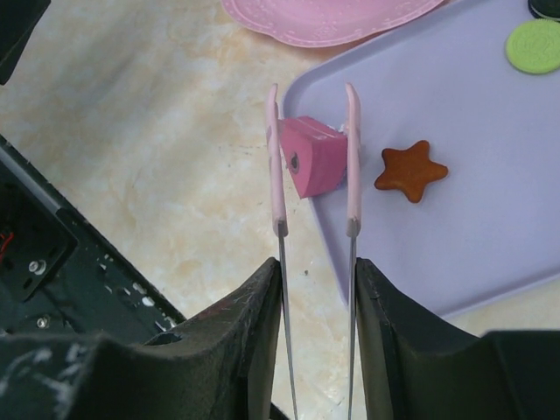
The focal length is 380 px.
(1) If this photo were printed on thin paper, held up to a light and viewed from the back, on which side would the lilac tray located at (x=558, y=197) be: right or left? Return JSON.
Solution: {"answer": "left"}
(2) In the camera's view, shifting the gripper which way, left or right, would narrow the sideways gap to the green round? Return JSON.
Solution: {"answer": "right"}
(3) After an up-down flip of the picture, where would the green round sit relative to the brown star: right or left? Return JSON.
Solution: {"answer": "right"}
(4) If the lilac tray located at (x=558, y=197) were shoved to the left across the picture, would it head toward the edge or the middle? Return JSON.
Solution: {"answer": "the middle"}
